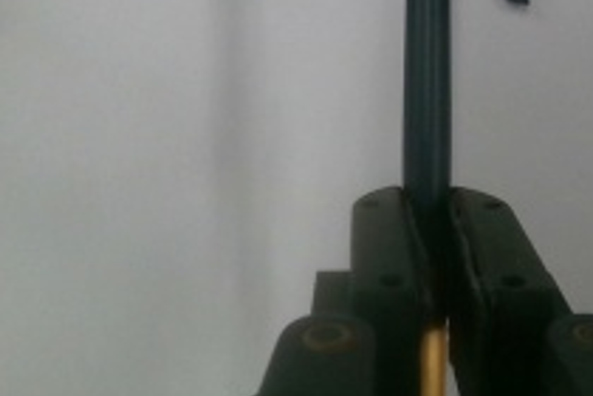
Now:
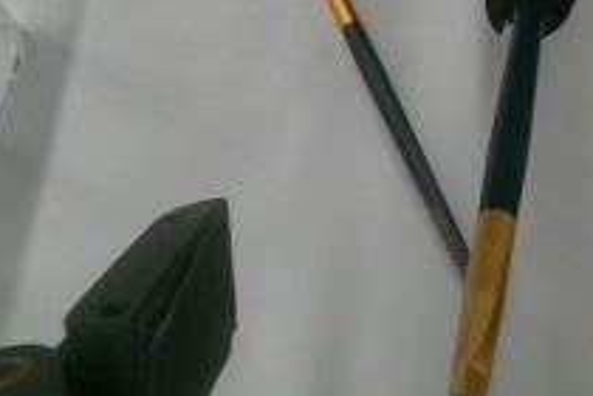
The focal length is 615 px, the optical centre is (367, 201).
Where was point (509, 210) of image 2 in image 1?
moved
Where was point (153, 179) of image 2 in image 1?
out of view
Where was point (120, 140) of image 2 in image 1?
out of view
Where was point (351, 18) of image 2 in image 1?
out of view
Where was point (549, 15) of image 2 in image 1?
moved
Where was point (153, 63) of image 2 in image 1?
out of view
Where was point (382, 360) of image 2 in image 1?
[390, 61]
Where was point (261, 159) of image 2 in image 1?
out of view
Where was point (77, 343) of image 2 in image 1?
on the gripper
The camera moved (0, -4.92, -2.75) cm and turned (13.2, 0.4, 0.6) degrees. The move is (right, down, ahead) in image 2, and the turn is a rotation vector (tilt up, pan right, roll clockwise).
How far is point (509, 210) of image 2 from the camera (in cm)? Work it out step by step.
Same point in image 1: it moved, so can't triangulate
Depth: about 11.4 cm
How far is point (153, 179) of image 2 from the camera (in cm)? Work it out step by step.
Same point in image 1: out of view, so can't triangulate
Depth: about 20.1 cm
